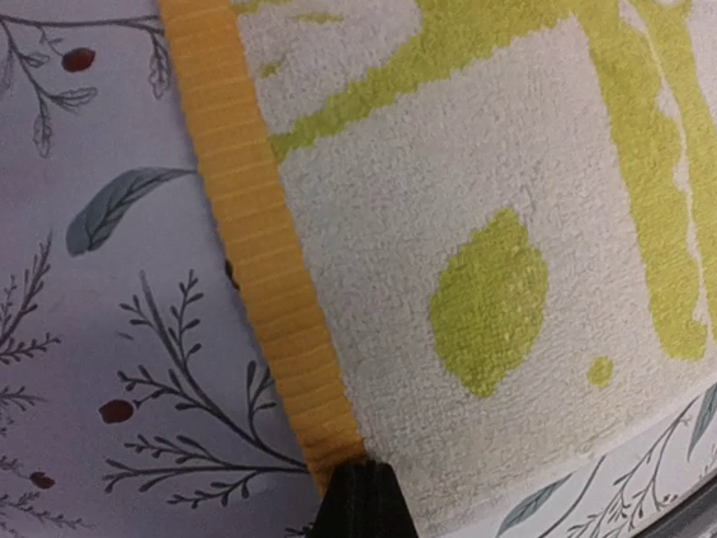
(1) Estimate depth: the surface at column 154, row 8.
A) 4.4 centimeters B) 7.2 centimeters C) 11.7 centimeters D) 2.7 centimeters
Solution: B
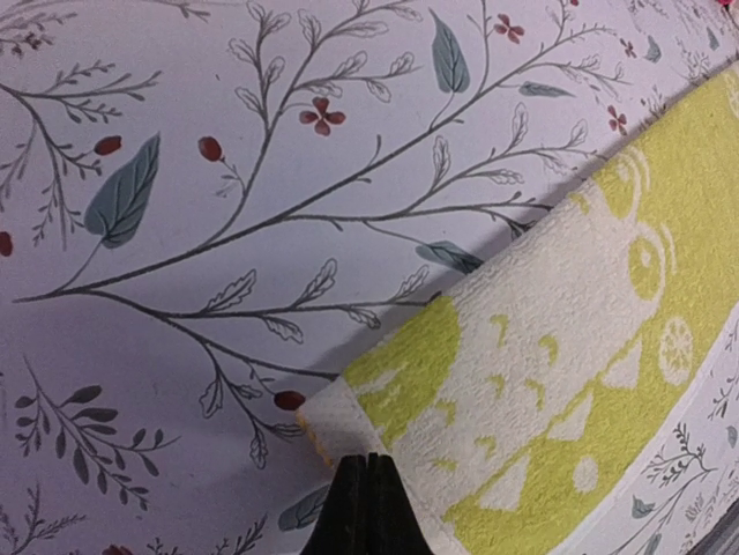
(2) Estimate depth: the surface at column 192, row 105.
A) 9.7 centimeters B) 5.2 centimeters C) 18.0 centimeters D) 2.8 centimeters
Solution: A
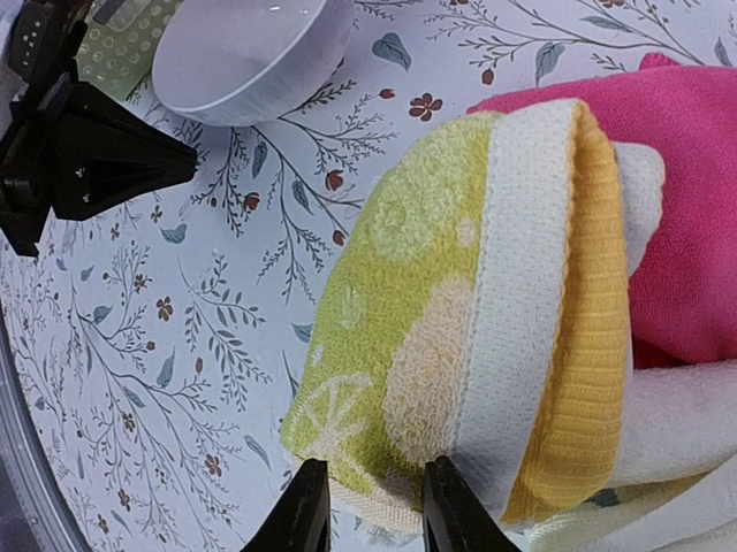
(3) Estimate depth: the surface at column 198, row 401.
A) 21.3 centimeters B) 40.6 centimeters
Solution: A
